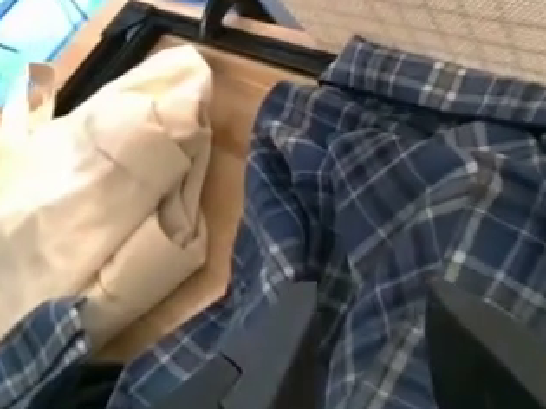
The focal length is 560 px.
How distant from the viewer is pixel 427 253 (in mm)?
299

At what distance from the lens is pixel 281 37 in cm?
54.3

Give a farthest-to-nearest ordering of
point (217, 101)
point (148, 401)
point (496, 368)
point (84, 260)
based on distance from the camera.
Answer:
point (217, 101) > point (84, 260) > point (148, 401) > point (496, 368)

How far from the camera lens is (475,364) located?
7.6cm

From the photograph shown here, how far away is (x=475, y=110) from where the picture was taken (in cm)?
33.9

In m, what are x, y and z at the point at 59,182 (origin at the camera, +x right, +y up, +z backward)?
(-0.178, 0.018, -0.490)

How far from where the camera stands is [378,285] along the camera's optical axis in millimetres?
308

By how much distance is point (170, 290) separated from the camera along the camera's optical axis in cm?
45.6

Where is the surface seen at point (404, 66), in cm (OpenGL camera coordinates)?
(9.1, 9.5, -38.2)

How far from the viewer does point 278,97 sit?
1.379 feet

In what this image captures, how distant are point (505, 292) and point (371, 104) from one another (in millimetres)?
169

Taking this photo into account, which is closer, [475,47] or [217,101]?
[475,47]

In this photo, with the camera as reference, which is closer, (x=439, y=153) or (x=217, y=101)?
(x=439, y=153)

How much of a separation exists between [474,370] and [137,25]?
0.684 m

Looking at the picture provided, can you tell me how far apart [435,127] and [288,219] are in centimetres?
11.4

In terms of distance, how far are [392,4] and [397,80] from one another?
5.5 cm

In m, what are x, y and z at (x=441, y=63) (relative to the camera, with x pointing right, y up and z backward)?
(0.113, 0.095, -0.369)

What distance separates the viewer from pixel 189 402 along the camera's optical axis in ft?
0.205

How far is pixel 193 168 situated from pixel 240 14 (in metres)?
0.218

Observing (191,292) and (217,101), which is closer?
(191,292)

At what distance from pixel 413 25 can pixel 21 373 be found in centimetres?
37.5

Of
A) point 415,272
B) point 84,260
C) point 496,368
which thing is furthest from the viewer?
point 84,260

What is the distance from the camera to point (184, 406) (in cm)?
6.2
